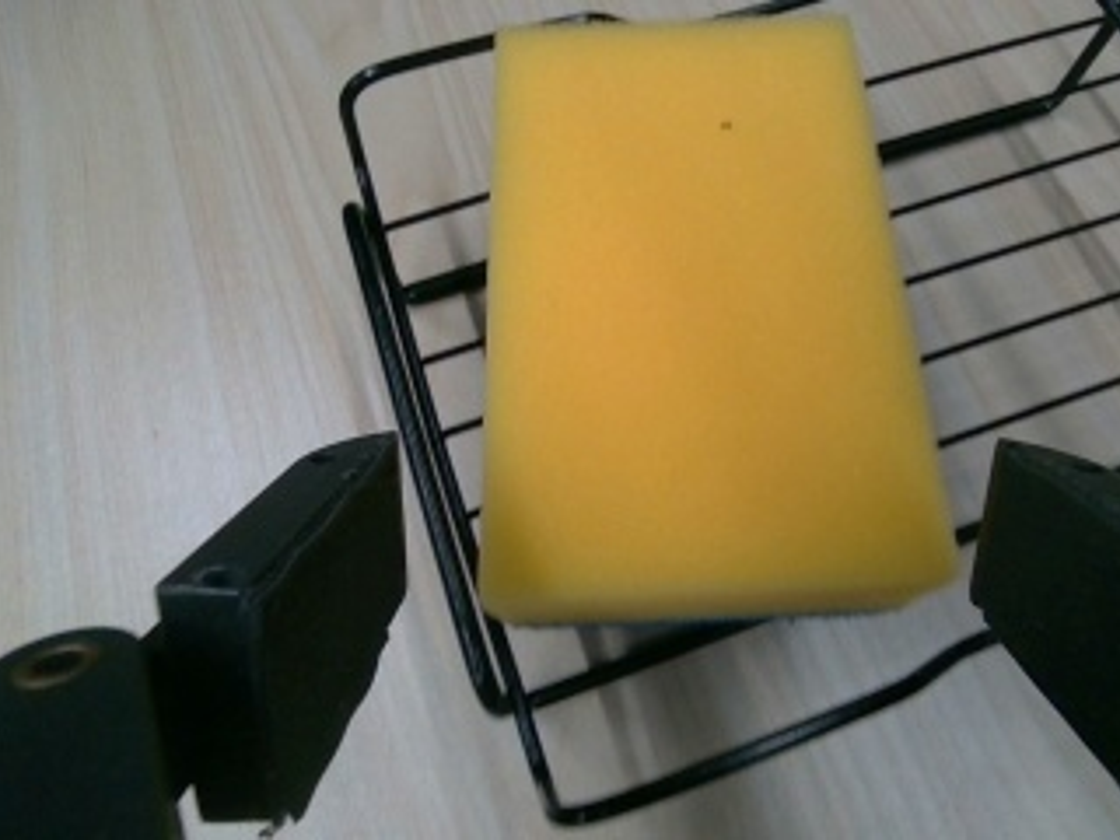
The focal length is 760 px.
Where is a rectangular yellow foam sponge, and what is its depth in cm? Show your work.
Location: (712, 470)
Edges: (489, 327), (906, 313)
Size in pixels = √((906 - 489)² + (327 - 313)²) = 417 px
True size ≈ 6.6 cm
Distance = focal length · true size / size in pixels = 760 · 6.6 / 417 = 12.0 cm
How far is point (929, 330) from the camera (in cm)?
19.5
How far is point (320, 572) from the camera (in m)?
0.07
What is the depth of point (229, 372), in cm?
19.3
